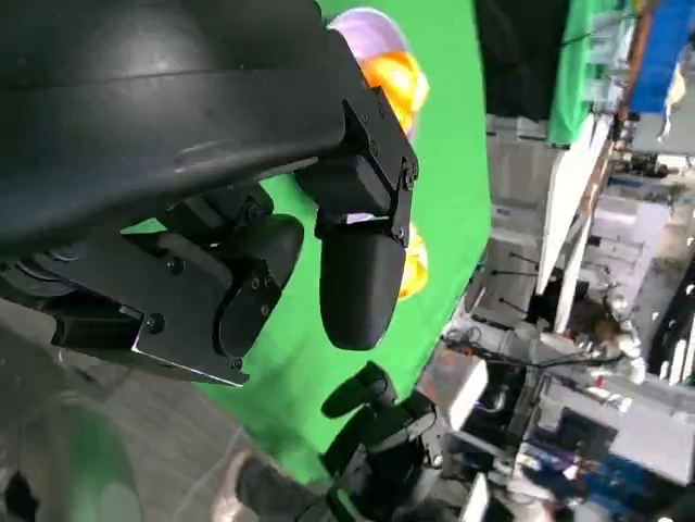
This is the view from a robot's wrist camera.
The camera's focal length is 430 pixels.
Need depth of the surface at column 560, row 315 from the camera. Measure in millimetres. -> The camera sees the surface at column 560, row 315 at a depth of 2000 mm.
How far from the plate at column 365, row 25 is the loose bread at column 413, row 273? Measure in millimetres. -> The distance of the loose bread at column 413, row 273 from the plate at column 365, row 25 is about 281 mm.
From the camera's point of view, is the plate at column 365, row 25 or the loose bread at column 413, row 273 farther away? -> Of the loose bread at column 413, row 273 and the plate at column 365, row 25, the one sitting further away is the loose bread.
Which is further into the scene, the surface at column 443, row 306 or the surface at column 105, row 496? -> Comparing the surface at column 443, row 306 with the surface at column 105, row 496, the object at greater depth is the surface at column 443, row 306.
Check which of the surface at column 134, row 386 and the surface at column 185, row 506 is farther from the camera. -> Depth comparison of the surface at column 134, row 386 and the surface at column 185, row 506: the farther is the surface at column 185, row 506.
